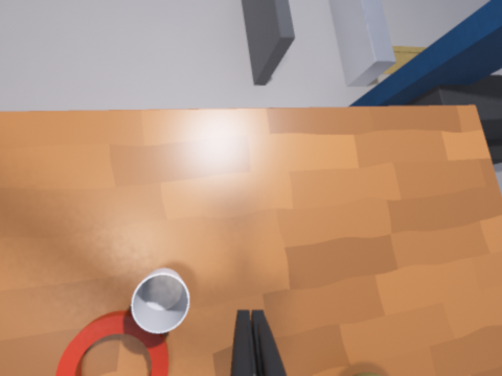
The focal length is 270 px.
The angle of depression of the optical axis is 70°.
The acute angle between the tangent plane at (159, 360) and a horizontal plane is 0°.
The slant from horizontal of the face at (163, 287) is 0°.
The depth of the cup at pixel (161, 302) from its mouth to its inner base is 72 mm.
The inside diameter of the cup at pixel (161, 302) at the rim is 51 mm.
